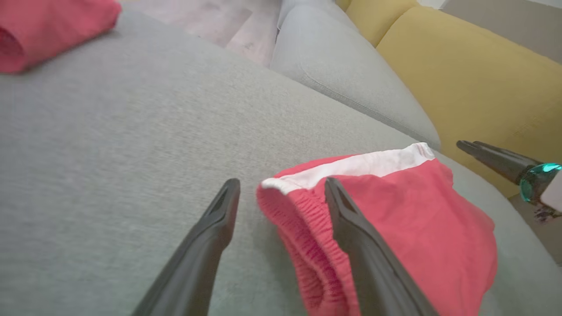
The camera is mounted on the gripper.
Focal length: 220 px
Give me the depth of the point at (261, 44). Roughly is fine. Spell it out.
One hundred fifty centimetres.

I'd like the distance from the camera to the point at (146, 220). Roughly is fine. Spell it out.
Thirteen centimetres.

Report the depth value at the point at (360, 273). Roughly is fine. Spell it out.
Seven centimetres.

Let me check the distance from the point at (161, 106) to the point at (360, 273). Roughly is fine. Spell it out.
Twenty centimetres.

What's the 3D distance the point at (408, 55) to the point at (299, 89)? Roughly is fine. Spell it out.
One hundred six centimetres.

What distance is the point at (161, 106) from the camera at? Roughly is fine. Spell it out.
Nineteen centimetres.

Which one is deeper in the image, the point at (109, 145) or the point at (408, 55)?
The point at (408, 55).

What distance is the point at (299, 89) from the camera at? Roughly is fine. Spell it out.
Thirty-five centimetres.

